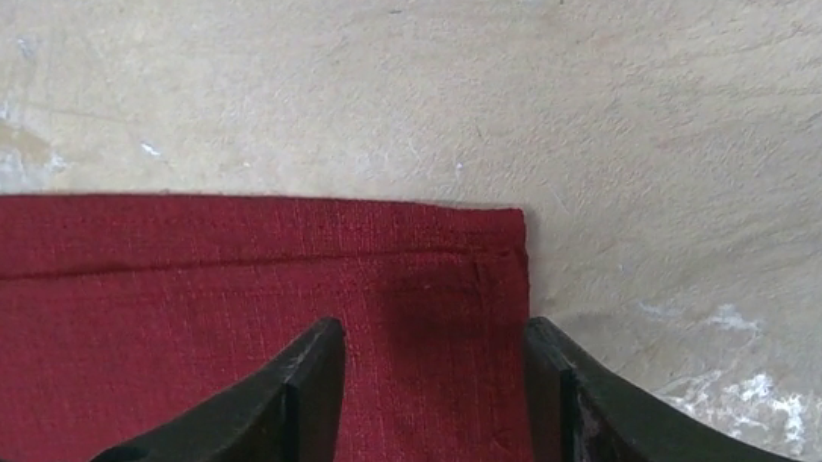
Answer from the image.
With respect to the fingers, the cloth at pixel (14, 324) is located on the left.
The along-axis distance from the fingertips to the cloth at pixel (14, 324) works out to 2.5 centimetres.
